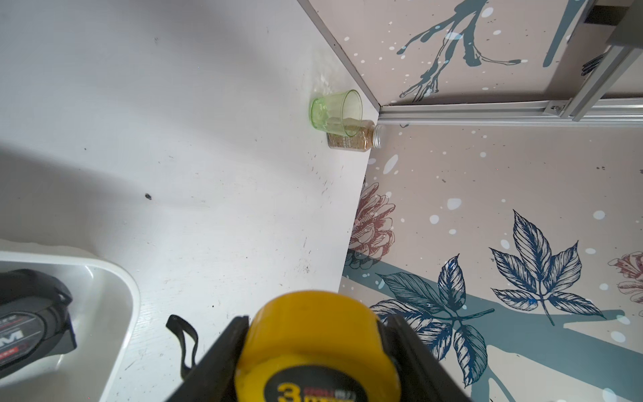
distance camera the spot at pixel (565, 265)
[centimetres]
Roughly 47.0 centimetres from the viewpoint.
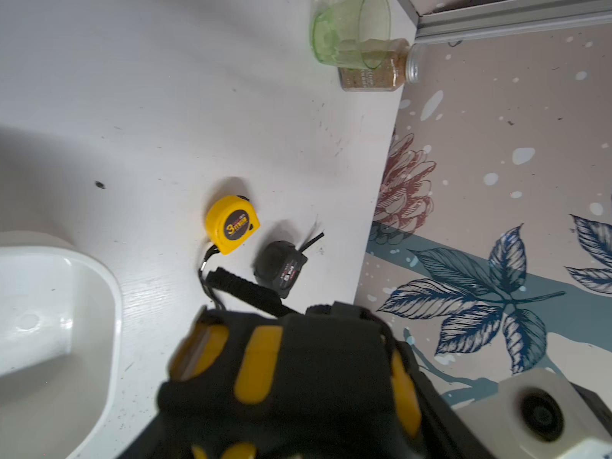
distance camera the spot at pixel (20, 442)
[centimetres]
Roughly 19.7 centimetres from the viewpoint.
